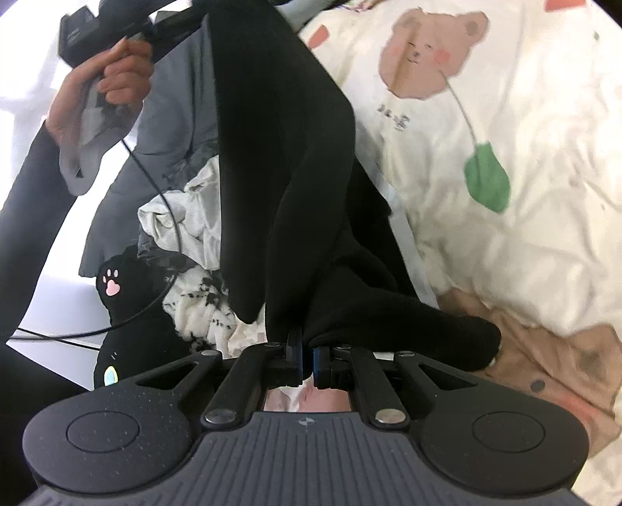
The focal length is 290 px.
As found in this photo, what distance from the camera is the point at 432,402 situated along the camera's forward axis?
0.060 meters

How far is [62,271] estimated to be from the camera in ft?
2.780

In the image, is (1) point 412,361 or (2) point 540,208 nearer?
(1) point 412,361

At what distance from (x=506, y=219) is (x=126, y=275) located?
806mm

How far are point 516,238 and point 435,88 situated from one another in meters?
0.220

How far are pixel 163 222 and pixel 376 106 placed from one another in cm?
60.8

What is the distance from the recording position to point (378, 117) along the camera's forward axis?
374mm

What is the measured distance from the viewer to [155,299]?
0.699 meters

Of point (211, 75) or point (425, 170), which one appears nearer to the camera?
point (425, 170)

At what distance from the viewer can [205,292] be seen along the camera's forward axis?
0.708 m

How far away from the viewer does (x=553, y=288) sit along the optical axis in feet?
0.525

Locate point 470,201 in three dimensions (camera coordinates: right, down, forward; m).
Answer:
(0.153, -0.061, 0.240)

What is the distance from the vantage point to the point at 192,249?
0.683 m

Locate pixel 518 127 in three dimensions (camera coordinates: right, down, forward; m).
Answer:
(0.198, -0.131, 0.197)

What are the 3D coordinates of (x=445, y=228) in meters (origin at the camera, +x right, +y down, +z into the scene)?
(0.133, -0.037, 0.260)

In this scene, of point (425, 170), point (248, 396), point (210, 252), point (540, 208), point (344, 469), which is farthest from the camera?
point (210, 252)

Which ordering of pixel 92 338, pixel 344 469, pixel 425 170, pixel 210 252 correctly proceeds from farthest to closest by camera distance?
pixel 92 338 > pixel 210 252 > pixel 425 170 > pixel 344 469

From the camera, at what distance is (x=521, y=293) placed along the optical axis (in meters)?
0.183

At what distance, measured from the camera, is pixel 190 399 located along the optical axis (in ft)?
0.204

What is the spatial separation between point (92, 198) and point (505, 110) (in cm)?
115.9

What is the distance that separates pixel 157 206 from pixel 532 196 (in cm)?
79.7

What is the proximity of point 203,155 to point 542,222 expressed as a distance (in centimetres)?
82.4

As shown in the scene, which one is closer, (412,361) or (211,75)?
(412,361)
